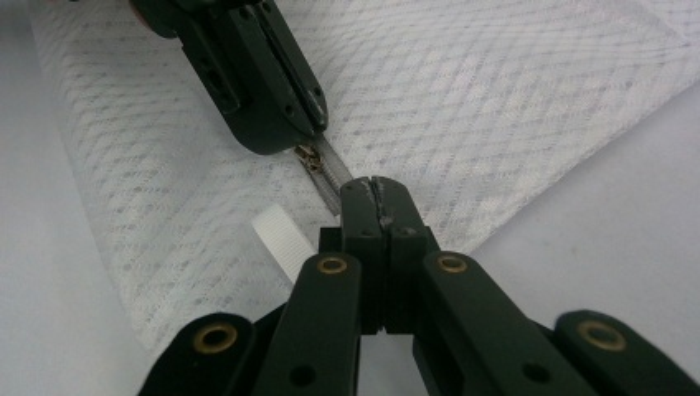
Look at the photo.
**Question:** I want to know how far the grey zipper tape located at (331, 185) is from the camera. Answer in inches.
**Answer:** around 4.6 in

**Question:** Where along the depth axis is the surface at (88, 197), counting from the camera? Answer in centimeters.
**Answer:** around 11.8 cm

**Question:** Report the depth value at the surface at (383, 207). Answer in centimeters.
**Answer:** around 8.2 cm

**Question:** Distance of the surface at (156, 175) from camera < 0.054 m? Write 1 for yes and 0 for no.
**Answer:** 0

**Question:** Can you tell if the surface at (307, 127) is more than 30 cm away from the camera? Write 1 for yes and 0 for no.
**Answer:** 0

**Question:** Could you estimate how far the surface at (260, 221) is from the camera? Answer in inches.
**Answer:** around 3.7 in

